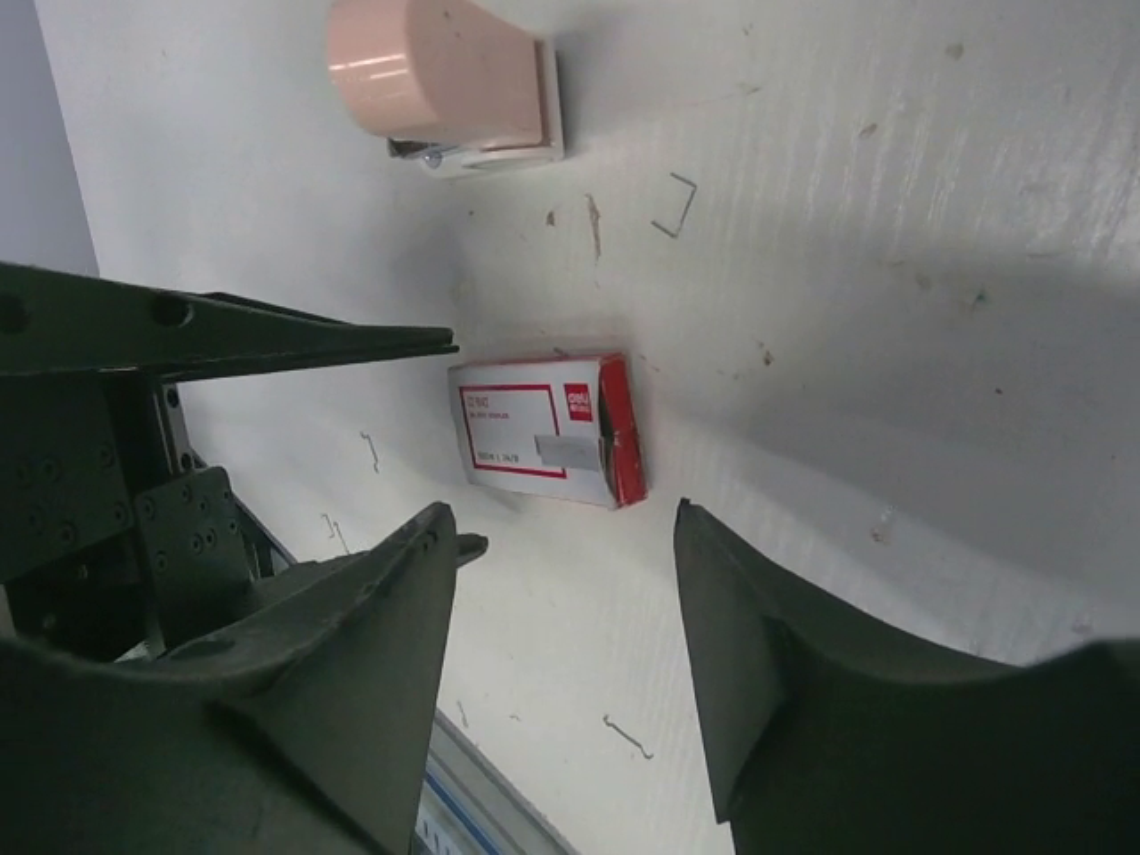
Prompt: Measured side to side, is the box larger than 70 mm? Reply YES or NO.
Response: NO

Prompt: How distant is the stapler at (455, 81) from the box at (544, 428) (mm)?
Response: 95 mm

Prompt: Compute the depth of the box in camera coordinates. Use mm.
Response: 191 mm

